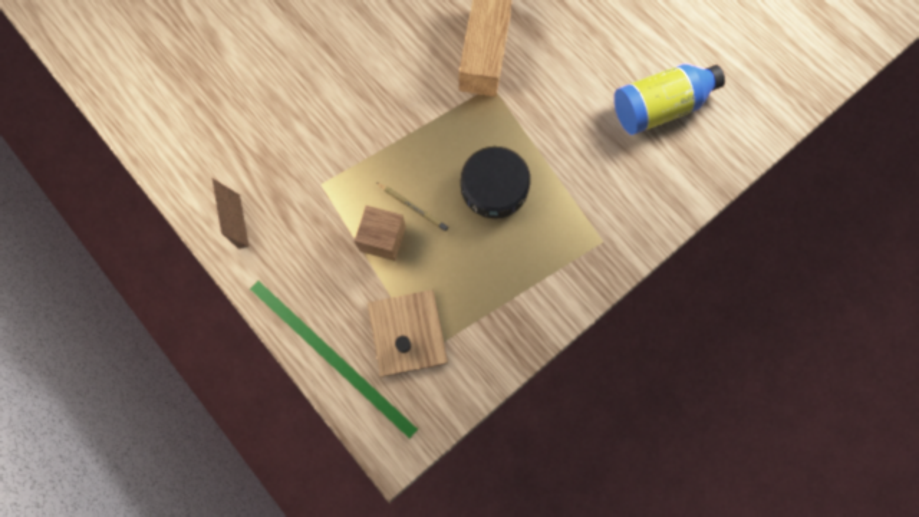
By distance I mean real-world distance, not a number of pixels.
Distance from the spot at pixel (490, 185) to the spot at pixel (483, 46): 17.9cm
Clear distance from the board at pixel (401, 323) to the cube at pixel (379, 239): 4.6cm
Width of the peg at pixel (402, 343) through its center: 1.8cm
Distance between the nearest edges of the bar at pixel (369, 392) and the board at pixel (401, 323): 1.4cm
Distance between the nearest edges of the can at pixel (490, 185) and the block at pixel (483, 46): 8.2cm
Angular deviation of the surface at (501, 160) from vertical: 90°
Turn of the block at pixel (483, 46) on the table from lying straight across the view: 80°
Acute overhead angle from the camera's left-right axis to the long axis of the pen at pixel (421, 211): 35°
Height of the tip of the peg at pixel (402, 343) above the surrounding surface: 1.8cm
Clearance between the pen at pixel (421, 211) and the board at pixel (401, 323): 7.5cm
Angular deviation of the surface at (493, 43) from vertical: 90°
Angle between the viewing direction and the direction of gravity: 15°
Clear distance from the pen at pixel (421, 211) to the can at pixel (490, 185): 3.5cm
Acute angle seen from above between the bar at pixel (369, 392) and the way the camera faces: 48°
